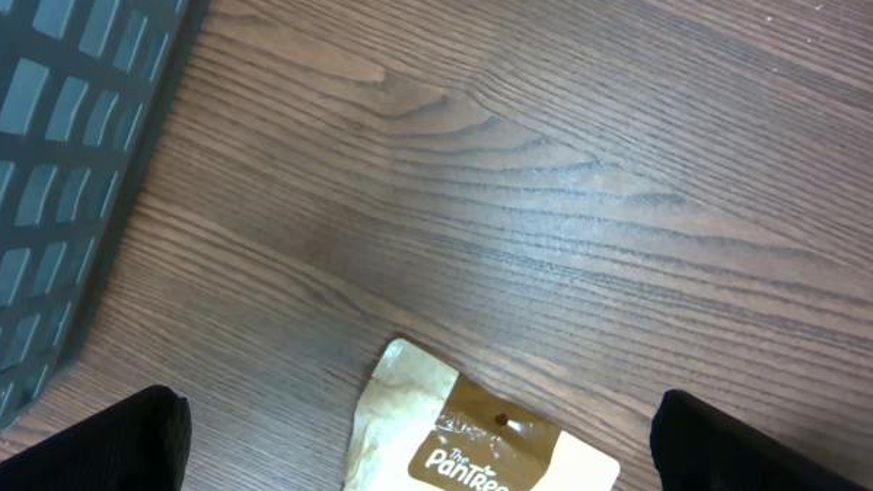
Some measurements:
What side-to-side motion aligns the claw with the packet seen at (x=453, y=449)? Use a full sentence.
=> In the left-right direction, the packet seen at (x=453, y=449) is displaced from the claw by 0.025 metres right.
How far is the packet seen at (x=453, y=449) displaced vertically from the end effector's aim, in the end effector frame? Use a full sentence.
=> The gripper's vertical error to the packet seen at (x=453, y=449), expressed in its own frame, is 0.144 metres down.
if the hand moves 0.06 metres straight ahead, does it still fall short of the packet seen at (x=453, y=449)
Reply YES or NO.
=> YES.
